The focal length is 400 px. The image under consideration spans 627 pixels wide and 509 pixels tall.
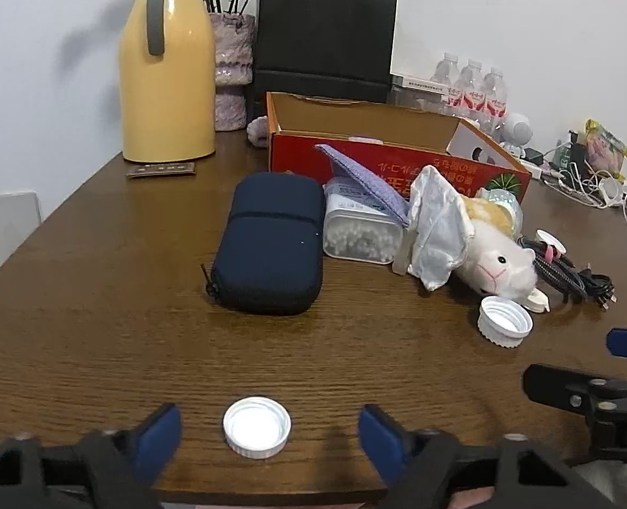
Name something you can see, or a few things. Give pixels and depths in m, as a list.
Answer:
- table [66, 315]: 0.221 m
- small white cap [257, 426]: 0.163 m

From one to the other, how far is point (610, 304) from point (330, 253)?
0.999ft

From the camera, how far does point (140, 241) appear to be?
12.50 inches

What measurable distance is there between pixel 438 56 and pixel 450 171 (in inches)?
20.78

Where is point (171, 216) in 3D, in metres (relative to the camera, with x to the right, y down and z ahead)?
(-0.134, -0.039, 0.367)

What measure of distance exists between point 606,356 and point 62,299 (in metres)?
0.417

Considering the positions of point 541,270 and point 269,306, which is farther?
point 541,270

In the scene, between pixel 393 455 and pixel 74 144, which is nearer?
pixel 393 455

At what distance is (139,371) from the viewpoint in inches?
7.51

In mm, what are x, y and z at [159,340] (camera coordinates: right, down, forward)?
(-88, 48, 214)

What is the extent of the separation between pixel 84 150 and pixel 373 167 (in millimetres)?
718

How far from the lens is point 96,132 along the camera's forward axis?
2.610 feet

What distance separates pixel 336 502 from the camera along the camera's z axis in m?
0.147

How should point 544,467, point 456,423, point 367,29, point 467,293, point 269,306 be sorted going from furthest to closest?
point 367,29 → point 467,293 → point 269,306 → point 456,423 → point 544,467

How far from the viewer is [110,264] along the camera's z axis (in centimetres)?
28.2

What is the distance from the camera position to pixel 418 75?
0.828 m

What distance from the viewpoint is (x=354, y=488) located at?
0.149m

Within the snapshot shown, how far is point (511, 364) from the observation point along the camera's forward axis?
23.4cm
